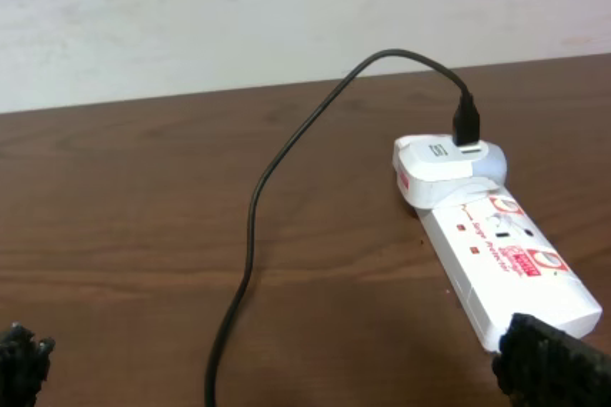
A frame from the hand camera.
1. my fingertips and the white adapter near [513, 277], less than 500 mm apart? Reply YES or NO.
YES
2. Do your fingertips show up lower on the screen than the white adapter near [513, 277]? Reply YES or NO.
YES
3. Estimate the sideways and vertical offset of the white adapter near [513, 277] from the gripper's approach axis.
147 mm to the right, 81 mm down
